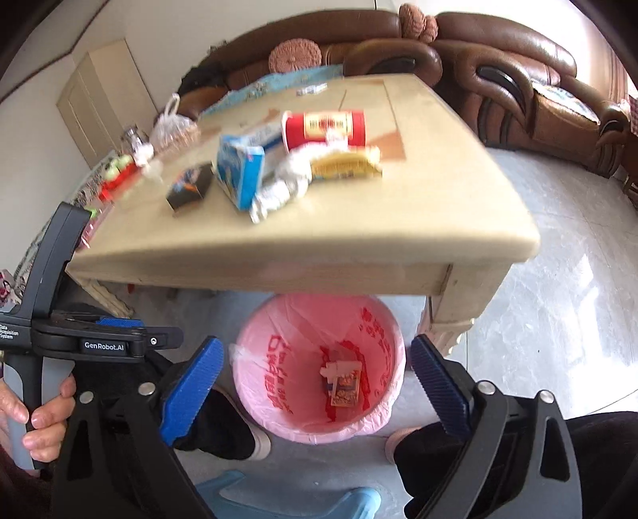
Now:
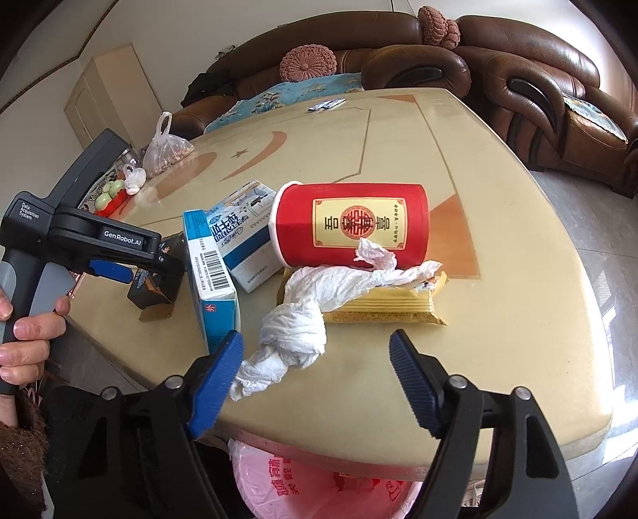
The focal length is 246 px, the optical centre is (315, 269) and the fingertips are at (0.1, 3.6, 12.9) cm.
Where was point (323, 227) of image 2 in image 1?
[309, 127]
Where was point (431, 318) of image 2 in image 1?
[369, 167]
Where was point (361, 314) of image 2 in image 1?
[331, 165]
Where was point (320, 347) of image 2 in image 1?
[309, 176]
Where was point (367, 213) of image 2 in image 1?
[331, 119]
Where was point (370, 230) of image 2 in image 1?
[333, 127]
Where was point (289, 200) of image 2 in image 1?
[291, 116]
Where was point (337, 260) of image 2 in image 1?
[316, 142]
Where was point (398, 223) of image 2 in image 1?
[347, 123]
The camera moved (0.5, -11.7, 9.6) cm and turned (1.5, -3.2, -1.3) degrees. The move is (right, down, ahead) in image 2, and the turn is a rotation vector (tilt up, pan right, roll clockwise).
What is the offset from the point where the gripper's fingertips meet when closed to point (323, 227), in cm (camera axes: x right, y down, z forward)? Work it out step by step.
Match in image 1: (309, 127)
Lens distortion: too large to triangulate
Estimated depth ≈ 12.3 cm
Right of the camera = (x - centre x) · depth / focal length = (323 - 315) · 12.3 / 246 = 0.4 cm
Down from the camera = (y - centre y) · depth / focal length = (227 - 269) · 12.3 / 246 = -2.1 cm
Offset = (right, down, depth) - fingertips = (0.4, -2.1, 12.3) - (0.1, 3.6, 12.9) = (0.3, -5.7, -0.6) cm
Would the fingertips close on that exact spot? no
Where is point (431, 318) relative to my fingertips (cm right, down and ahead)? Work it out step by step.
Match in image 1: (369, 167)
Lens distortion: too large to triangulate
Estimated depth ≈ 11.7 cm
Right of the camera ≈ 6.1 cm
Down from the camera ≈ 2.6 cm
Offset = (right, down, depth) - fingertips = (6.1, 2.6, 11.7) - (0.1, 3.6, 12.9) = (6.0, -1.0, -1.2) cm
Would the fingertips close on that exact spot? no
